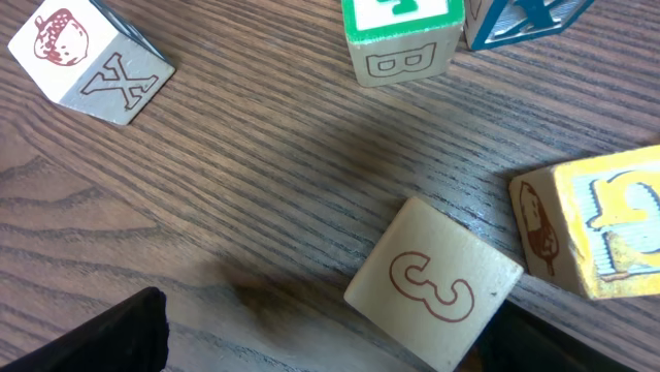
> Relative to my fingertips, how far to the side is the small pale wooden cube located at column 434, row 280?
Right by 2.5 centimeters.
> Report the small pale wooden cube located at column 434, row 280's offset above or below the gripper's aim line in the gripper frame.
Up by 2.0 centimeters.
